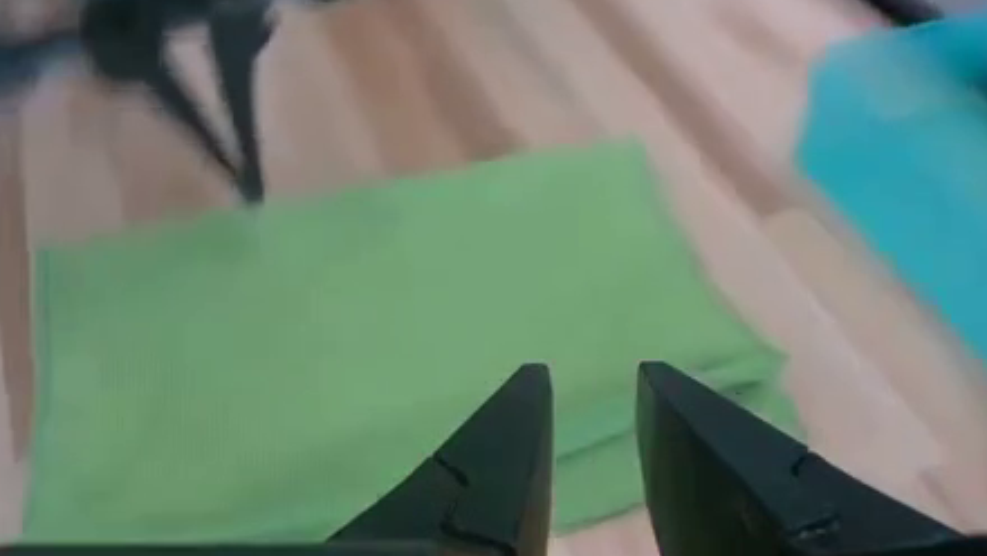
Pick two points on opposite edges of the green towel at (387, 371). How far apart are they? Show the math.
Physical size ≈ 30.6 cm
Endpoints: (34, 438), (724, 308)
Apparent size = √((724 − 34)² + (438 − 308)²) = 702 px
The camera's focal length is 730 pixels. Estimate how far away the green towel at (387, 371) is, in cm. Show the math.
Distance from the camera = focal length × physical size / apparent size = 730 × 30.6 / 702 = 31.8 cm
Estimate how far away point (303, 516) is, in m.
0.277
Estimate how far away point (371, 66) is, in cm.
46.0
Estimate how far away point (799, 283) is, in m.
0.375
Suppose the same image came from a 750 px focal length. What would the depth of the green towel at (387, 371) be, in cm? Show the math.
Distance from the camera = focal length × physical size / apparent size = 750 × 30.6 / 702 = 32.7 cm
